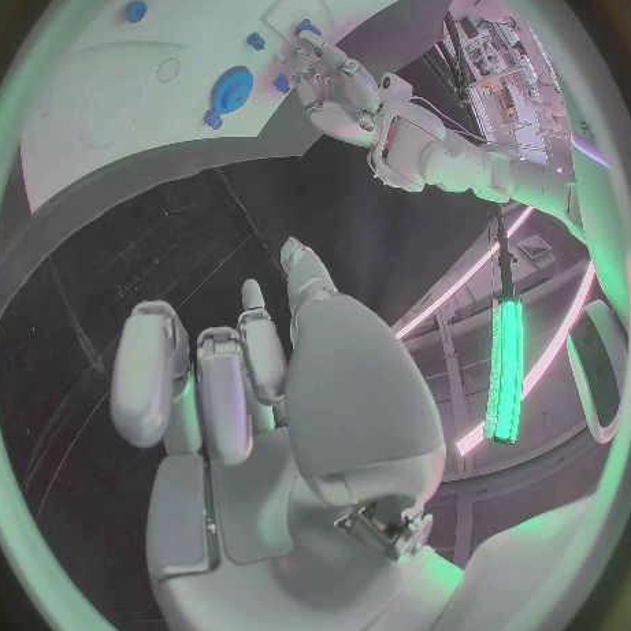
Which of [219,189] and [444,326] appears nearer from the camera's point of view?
[219,189]

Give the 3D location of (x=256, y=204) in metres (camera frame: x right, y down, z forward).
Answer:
(-0.308, -0.473, 0.886)

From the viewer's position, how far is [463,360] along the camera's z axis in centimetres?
224.8

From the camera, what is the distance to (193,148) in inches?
8.18

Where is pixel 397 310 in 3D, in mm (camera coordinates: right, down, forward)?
(632, -34, 1352)

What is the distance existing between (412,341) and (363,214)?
2412mm

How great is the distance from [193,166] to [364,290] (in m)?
1.14

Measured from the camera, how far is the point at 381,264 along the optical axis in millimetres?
1165

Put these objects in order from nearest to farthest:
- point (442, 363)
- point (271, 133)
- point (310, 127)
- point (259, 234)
1. point (271, 133)
2. point (310, 127)
3. point (259, 234)
4. point (442, 363)

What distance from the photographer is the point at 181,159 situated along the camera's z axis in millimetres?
204

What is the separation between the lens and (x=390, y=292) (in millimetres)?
1272

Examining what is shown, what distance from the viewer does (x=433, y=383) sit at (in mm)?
2450

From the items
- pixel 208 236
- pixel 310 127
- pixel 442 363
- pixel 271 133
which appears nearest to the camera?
pixel 271 133

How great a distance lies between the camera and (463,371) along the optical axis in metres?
2.22

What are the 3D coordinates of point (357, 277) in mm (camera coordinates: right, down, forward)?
(278, -200, 1186)

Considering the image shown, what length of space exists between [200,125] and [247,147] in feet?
0.58

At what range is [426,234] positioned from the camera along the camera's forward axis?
3.583 ft

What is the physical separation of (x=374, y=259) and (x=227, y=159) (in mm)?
995

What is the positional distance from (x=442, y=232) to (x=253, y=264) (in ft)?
4.14

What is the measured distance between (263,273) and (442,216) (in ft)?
3.96

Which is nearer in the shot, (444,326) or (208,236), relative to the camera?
(208,236)

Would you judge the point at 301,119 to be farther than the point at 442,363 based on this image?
No

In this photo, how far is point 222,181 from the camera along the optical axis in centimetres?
76.4
